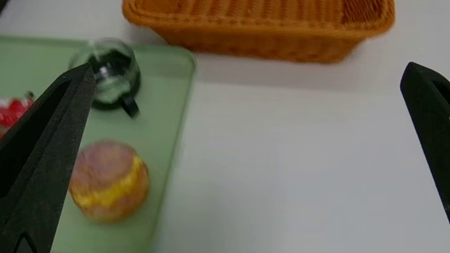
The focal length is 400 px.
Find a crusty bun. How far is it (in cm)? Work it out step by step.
Position in the image: (108, 182)
Endpoints: (98, 222), (121, 143)
Apparent span = √((121 − 98)² + (222 − 143)²) = 82 px
Real span ≈ 7.4 cm
Distance = focal length × real span ÷ apparent span = 400 × 7.4 ÷ 82 = 36.1 cm
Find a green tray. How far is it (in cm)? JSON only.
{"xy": [21, 62], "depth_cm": 51.6}
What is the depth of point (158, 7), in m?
0.500
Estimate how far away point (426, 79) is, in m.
0.101
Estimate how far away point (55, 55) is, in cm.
51.8
